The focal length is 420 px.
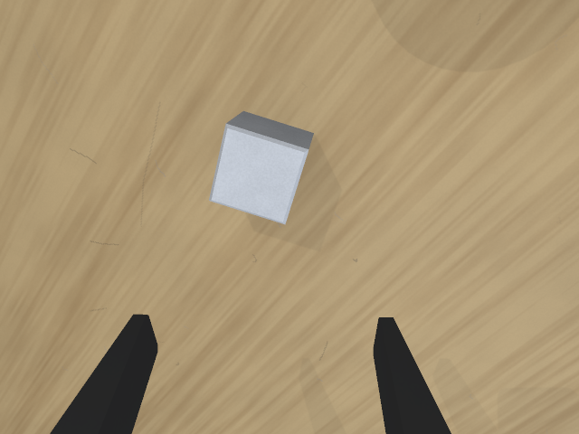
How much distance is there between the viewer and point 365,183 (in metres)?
0.197

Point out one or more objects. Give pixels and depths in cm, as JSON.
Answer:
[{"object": "block", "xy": [260, 165], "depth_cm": 16.4}]

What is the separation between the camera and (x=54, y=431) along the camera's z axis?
3.54 inches

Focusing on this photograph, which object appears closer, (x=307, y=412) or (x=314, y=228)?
(x=314, y=228)

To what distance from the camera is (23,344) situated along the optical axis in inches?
10.45

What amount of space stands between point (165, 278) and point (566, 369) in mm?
225

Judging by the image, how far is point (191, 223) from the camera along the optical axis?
21.7 centimetres

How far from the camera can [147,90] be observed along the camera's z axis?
192 mm

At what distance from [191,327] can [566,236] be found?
202mm

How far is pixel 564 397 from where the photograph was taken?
232 mm

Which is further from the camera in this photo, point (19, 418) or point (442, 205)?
point (19, 418)

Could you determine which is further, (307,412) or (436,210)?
(307,412)

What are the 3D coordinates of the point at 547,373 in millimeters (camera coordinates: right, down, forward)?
(141, 86, 227)

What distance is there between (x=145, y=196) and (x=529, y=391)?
237mm

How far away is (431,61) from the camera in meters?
0.173

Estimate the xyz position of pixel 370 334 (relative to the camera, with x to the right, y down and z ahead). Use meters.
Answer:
(0.045, 0.066, 0.231)

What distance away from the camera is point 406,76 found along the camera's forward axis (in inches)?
6.96

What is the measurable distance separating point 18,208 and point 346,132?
180mm
